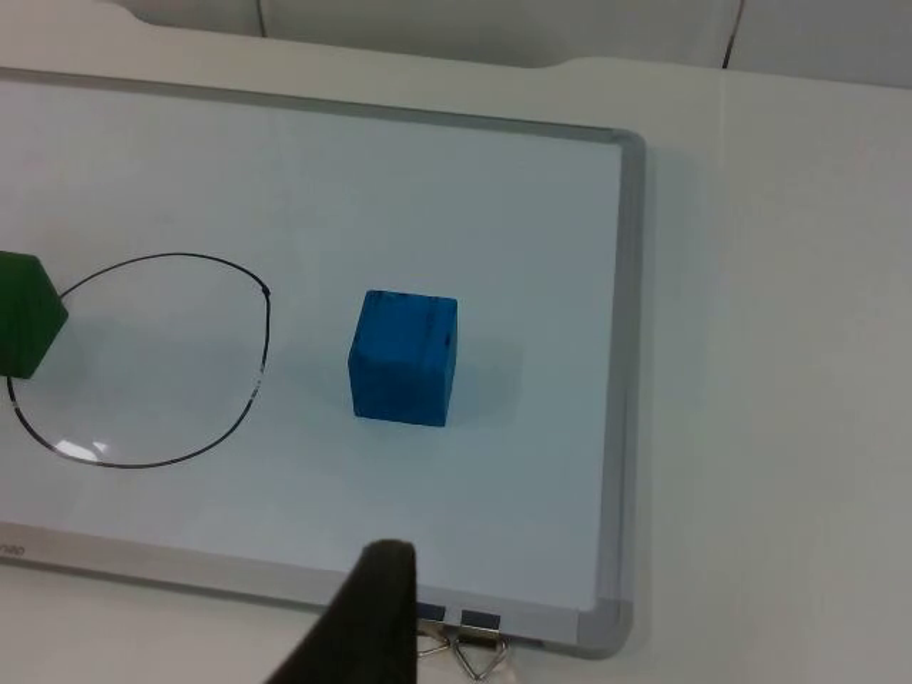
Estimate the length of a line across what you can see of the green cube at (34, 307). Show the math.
Actual size ≈ 6.6 cm
Endpoints: (34, 257), (34, 372)
Apparent size = 372 − 257 = 115 px
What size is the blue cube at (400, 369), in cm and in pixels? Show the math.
Actual size ≈ 6.8 cm
Endpoints: (395, 420), (409, 294)
Apparent size = √((409 − 395)² + (420 − 294)²) = 127 px
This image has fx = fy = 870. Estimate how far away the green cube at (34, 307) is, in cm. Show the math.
Depth = focal length × actual size / apparent size = 870 × 6.6 / 115 = 49.9 cm
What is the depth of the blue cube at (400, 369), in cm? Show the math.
Depth = focal length × actual size / apparent size = 870 × 6.8 / 127 = 46.6 cm
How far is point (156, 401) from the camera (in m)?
0.480
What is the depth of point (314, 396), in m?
0.483
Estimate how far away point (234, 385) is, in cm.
48.8
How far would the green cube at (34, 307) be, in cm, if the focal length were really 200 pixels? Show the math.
Depth = focal length × actual size / apparent size = 200 × 6.6 / 115 = 11.5 cm
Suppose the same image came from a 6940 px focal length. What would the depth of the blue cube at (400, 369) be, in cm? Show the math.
Depth = focal length × actual size / apparent size = 6940 × 6.8 / 127 = 371.6 cm
